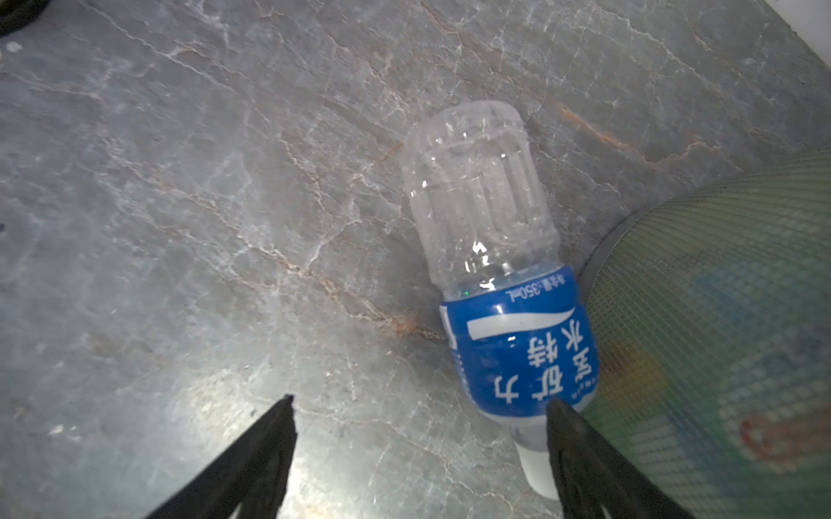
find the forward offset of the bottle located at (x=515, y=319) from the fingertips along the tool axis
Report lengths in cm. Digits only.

2.8

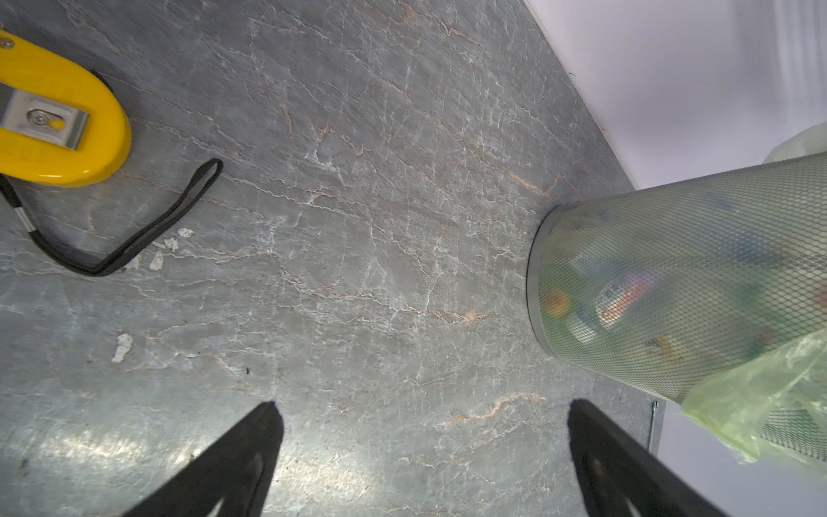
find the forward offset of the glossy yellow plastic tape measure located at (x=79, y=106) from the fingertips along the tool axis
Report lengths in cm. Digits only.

9.3

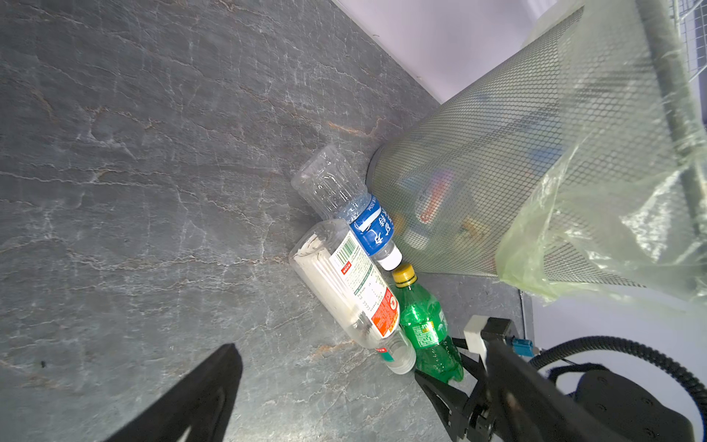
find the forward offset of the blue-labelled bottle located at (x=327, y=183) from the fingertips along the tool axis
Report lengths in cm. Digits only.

18.3

